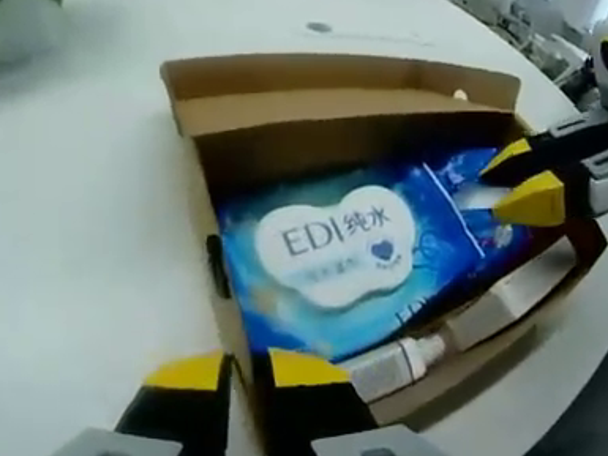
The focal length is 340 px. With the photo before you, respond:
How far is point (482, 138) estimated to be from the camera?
264mm

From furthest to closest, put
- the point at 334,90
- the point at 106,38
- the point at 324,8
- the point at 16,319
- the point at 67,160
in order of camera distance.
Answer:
the point at 324,8 > the point at 106,38 > the point at 334,90 > the point at 67,160 > the point at 16,319

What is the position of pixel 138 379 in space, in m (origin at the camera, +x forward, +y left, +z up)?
(0.165, 0.093, -0.092)

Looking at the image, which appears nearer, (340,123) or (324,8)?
(340,123)

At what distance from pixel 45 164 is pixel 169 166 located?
12.3cm

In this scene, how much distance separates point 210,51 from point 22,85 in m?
0.261

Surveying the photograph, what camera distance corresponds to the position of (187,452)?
0.055 m

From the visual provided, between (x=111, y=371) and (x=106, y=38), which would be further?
(x=106, y=38)

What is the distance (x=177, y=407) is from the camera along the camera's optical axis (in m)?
0.068

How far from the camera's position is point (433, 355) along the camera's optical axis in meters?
0.185

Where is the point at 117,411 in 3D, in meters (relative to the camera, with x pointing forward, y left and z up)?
(0.150, 0.102, -0.110)

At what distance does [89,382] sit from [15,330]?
6.9cm

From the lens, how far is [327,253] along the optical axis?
20.1cm

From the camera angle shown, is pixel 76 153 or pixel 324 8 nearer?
pixel 76 153

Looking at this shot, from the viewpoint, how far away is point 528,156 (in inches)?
7.50

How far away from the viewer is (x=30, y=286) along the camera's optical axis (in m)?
0.173

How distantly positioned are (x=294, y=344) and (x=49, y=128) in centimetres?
30.8

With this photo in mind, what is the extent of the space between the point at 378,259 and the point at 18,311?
0.245 meters

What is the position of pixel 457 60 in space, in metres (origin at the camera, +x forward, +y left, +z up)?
(0.521, -0.300, 0.299)

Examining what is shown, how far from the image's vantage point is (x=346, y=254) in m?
0.203

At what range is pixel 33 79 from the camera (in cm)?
29.4

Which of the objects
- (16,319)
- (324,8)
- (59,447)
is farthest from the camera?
(324,8)

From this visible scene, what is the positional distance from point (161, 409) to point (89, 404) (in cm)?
13.6
